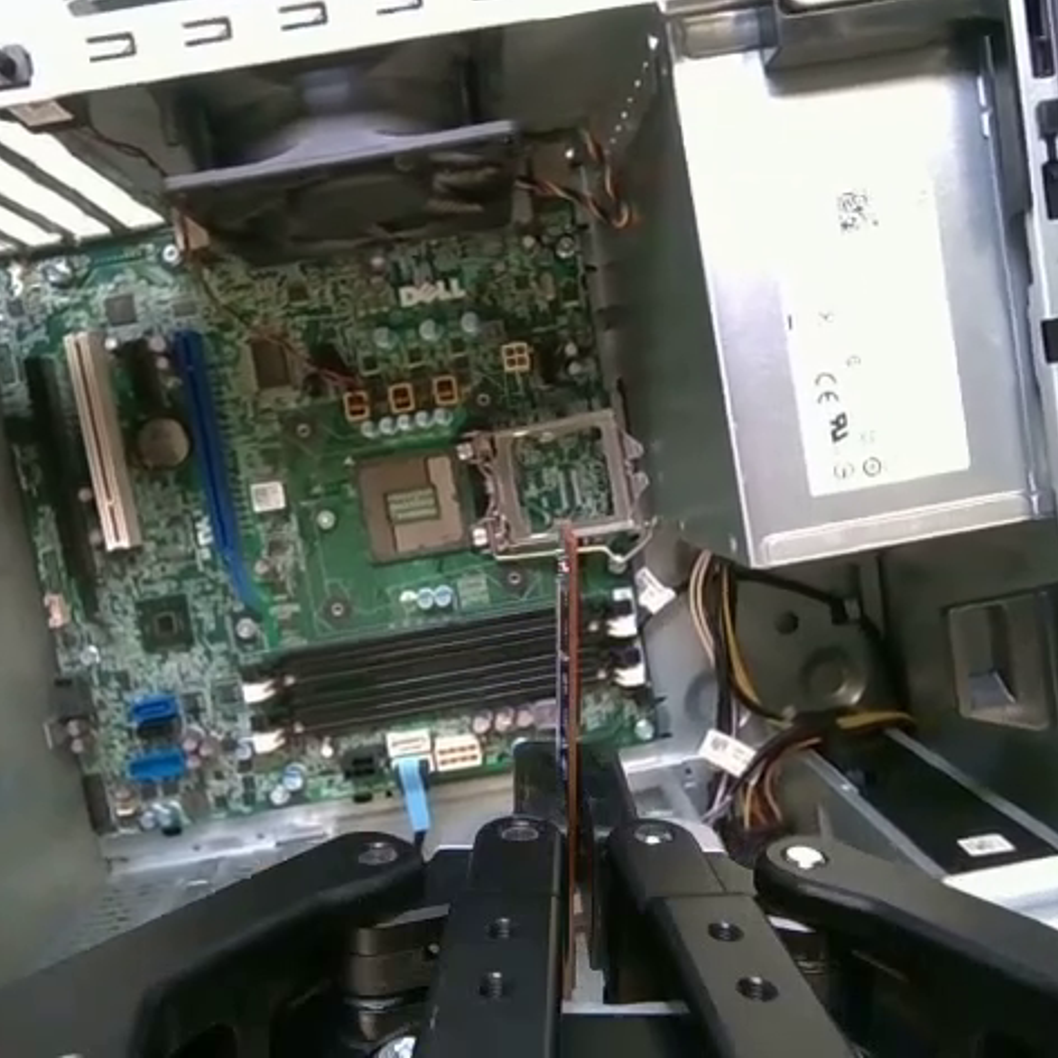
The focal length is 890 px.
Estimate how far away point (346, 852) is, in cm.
11.0
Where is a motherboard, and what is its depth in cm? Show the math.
Pixel: (305, 476)
Endpoints: (36, 554), (633, 453)
Apparent size = sqrt((633 - 36)^2 + (554 - 453)^2) = 605 px
Physical size ≈ 24.7 cm
Depth = focal length * physical size / apparent size = 890 * 24.7 / 605 = 36.3 cm
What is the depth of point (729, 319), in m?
0.223
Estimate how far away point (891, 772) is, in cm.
30.9
